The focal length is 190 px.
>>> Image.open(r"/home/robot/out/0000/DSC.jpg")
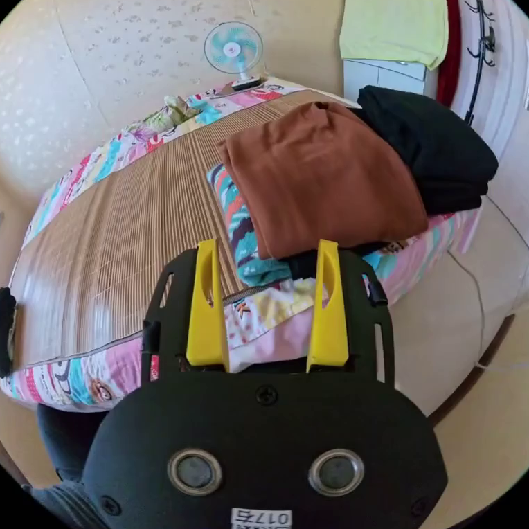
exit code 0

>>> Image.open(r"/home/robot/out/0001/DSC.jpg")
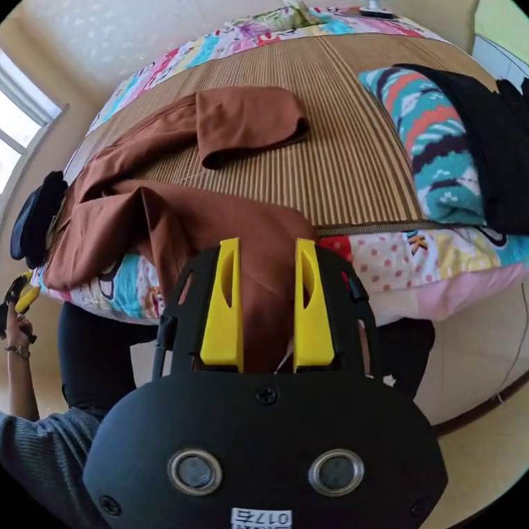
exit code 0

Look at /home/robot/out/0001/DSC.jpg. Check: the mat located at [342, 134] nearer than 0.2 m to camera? No.
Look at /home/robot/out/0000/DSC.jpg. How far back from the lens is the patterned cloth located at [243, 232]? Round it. 0.33 m.
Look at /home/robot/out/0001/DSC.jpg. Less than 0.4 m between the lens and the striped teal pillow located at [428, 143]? Yes.
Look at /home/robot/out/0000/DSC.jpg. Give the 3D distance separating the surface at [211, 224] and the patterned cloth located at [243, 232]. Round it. 0.16 m.
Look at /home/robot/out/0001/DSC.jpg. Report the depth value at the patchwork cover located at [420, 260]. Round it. 0.22 m.
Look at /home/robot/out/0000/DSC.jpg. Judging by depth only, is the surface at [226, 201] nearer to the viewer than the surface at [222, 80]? Yes.
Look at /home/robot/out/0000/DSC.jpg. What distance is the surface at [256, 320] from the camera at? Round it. 0.32 m.
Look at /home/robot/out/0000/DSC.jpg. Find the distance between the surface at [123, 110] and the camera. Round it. 1.06 m.
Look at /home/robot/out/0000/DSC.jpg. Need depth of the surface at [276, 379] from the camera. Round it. 0.05 m.
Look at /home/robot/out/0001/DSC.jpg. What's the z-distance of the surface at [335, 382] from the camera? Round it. 0.05 m.
